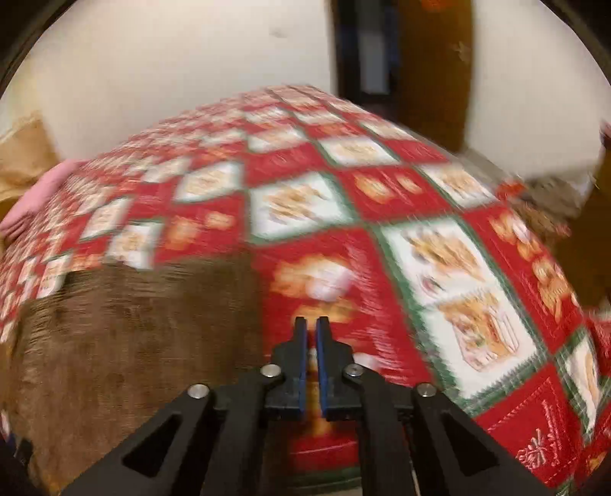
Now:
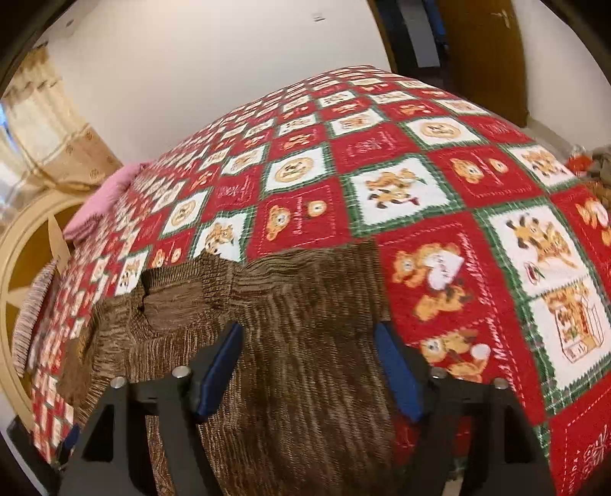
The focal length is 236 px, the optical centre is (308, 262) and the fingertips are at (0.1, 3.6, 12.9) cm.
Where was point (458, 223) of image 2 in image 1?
[349, 236]
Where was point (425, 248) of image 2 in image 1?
[310, 259]
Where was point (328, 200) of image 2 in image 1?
[230, 212]
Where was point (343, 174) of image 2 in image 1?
[249, 189]
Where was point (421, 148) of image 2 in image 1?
[329, 166]
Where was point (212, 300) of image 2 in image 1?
[111, 305]
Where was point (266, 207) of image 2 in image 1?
[174, 216]
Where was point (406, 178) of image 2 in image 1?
[306, 194]
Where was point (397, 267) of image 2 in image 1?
[277, 277]
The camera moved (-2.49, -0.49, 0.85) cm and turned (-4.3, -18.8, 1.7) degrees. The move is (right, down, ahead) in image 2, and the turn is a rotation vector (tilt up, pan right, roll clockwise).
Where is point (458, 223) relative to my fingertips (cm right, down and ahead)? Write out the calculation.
In image 1: (349, 236)
Lens distortion: too large to triangulate
Depth ≈ 14.6 cm
Right of the camera ≈ 11.0 cm
Down from the camera ≈ -2.9 cm
From the fingertips = (right, down, depth) - fingertips = (11.0, -2.9, 14.6) - (0.1, 3.6, 12.9) = (10.9, -6.5, 1.7) cm
If I closed now, would that point be between the fingertips? no
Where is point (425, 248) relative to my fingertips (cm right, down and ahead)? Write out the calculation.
In image 1: (310, 259)
Lens distortion: too large to triangulate
Depth ≈ 14.6 cm
Right of the camera ≈ 8.0 cm
Down from the camera ≈ -1.0 cm
From the fingertips = (right, down, depth) - fingertips = (8.0, -1.0, 14.6) - (0.1, 3.6, 12.9) = (7.9, -4.6, 1.7) cm
If I closed now, would that point be between the fingertips? no
